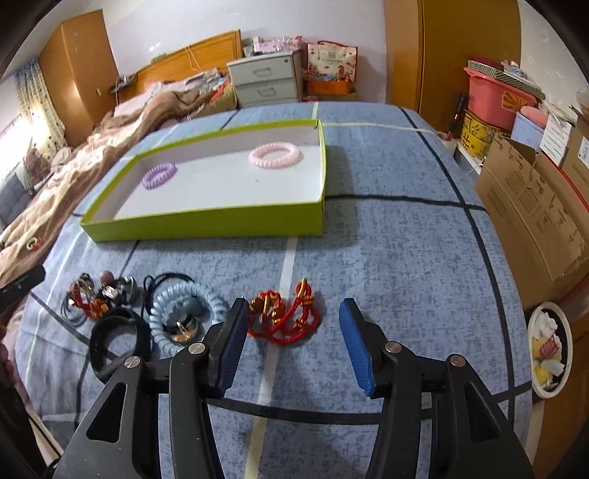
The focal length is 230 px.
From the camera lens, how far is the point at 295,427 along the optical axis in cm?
8.8

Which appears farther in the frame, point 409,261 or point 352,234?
point 352,234

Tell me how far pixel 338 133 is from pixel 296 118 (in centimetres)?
8.7

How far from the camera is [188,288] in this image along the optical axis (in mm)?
136

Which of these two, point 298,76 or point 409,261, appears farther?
point 298,76

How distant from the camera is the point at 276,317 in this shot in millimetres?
124

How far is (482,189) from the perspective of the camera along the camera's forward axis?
46.8 centimetres

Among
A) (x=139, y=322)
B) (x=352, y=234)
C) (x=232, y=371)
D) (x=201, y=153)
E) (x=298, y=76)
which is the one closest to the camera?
(x=232, y=371)

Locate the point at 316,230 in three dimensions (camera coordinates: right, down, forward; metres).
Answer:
(0.017, -0.012, 0.157)

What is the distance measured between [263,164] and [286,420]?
0.221 metres

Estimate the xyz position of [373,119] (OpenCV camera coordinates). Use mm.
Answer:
(122, -193, 287)

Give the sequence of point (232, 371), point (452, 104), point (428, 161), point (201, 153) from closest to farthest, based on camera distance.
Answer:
1. point (232, 371)
2. point (428, 161)
3. point (201, 153)
4. point (452, 104)

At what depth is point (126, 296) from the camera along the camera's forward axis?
5.55 inches

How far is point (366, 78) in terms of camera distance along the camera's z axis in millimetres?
1276

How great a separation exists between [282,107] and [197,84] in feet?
4.226

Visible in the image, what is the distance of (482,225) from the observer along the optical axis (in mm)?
147

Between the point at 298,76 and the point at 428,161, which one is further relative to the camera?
the point at 298,76

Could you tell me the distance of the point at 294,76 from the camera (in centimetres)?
102.4

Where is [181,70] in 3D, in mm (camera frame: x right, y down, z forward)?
(-911, -1447, 1253)

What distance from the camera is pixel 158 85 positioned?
4.189 ft

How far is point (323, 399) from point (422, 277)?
3.80 inches

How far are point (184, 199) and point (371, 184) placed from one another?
0.185 m

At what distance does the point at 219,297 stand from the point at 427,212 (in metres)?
0.171
